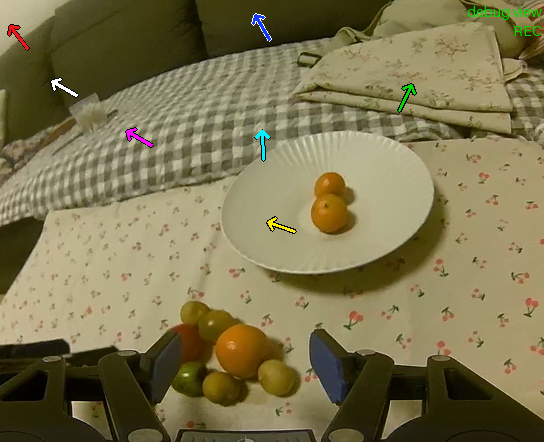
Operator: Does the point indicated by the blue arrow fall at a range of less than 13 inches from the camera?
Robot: no
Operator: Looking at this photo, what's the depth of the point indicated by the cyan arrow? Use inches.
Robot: about 17.9 inches
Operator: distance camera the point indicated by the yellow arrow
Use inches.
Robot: about 14.0 inches
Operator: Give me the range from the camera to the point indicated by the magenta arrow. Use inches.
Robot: about 21.7 inches
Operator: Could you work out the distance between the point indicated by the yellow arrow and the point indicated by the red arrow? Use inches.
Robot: about 62.8 inches
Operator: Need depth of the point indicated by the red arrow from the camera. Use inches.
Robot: about 39.8 inches
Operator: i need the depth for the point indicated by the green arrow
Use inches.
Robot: about 16.7 inches
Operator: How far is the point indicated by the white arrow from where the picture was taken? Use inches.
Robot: about 39.0 inches
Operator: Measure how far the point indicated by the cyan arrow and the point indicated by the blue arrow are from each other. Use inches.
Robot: about 20.8 inches
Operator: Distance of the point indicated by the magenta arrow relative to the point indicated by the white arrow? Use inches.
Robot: about 30.7 inches
